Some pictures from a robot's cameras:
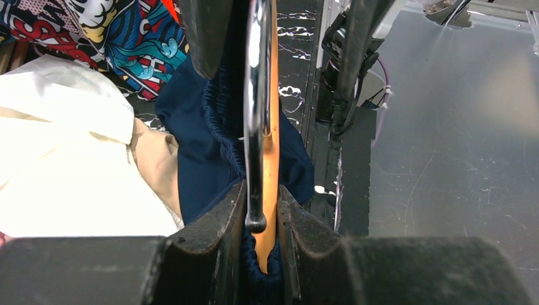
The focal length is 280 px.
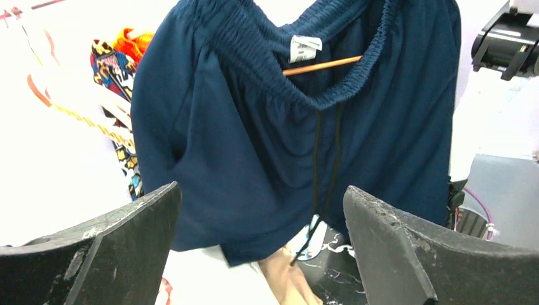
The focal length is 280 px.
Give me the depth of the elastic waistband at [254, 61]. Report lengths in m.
about 0.250 metres
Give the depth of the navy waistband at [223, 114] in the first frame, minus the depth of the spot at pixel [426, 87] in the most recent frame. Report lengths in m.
-0.166 metres
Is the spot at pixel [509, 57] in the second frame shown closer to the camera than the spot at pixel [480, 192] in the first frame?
yes
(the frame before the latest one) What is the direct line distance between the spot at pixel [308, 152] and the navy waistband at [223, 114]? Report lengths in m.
about 0.332 metres
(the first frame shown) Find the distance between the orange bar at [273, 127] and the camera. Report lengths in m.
about 0.117 metres
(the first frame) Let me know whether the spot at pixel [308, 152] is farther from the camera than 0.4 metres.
yes
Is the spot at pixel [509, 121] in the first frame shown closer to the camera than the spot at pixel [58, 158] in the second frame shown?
yes
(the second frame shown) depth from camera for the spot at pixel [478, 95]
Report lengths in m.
about 0.430 metres
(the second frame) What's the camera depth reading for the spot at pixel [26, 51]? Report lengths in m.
about 0.594 metres
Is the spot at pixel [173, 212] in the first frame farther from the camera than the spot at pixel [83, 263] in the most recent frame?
yes
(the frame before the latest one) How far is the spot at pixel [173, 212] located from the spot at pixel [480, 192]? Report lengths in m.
about 0.521 metres
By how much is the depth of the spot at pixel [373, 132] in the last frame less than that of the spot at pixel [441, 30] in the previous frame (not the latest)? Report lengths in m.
0.275 metres
